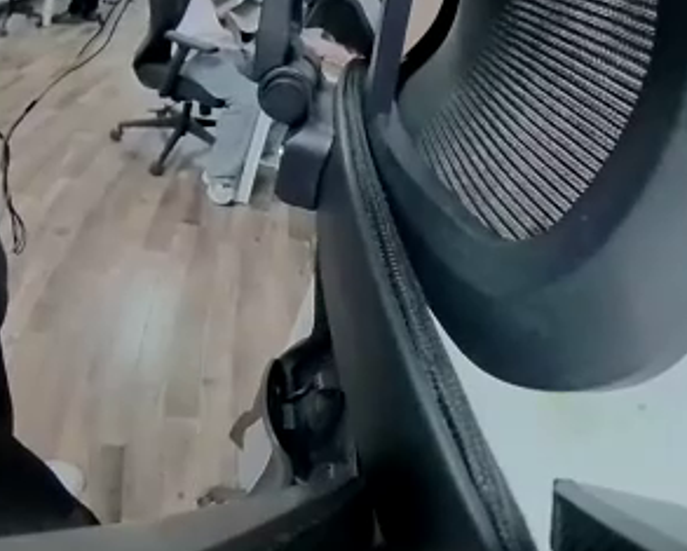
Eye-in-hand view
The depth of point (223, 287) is 140.4 centimetres.
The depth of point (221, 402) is 109.0 centimetres.
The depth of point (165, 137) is 195.8 centimetres.
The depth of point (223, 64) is 152.3 centimetres.
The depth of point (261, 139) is 160.9 centimetres.
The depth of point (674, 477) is 39.6 centimetres.
